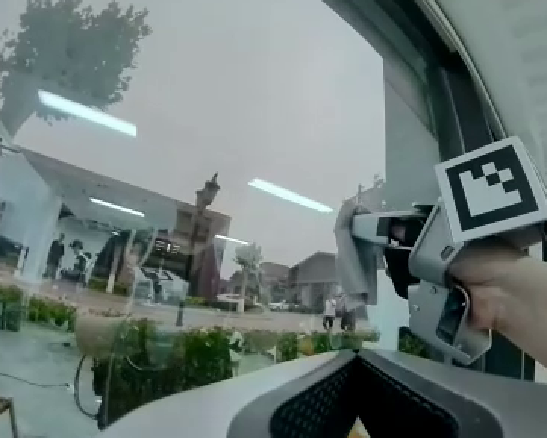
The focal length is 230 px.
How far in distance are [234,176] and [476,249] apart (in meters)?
0.445

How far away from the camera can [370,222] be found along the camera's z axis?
21.0 cm

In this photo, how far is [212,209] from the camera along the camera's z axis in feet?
1.503

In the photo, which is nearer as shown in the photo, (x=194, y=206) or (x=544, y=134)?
(x=194, y=206)

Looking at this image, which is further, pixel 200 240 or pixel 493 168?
pixel 200 240

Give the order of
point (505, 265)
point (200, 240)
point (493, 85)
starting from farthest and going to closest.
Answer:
point (493, 85)
point (200, 240)
point (505, 265)

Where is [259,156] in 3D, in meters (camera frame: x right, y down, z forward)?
(-0.033, -0.136, 0.515)

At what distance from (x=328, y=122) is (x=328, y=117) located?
0.016 metres

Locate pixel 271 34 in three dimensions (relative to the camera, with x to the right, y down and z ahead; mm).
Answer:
(-38, -531, 591)

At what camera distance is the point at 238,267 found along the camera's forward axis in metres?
0.455

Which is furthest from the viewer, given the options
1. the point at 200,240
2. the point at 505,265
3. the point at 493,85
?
the point at 493,85

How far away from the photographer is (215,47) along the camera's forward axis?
514 mm

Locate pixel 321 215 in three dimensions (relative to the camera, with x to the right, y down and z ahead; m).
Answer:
(0.116, -0.008, 0.550)

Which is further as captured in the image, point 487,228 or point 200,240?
point 200,240

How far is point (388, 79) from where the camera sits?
2.734 feet

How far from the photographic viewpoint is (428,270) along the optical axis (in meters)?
0.126

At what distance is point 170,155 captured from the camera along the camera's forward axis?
17.42 inches

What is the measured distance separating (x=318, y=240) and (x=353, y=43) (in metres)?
0.818

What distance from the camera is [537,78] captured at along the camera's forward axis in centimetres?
79.4

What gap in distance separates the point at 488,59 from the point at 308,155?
1.288 metres

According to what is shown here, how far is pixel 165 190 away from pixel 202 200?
6.9cm

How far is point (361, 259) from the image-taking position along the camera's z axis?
0.761 feet

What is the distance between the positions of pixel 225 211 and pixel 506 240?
1.452ft
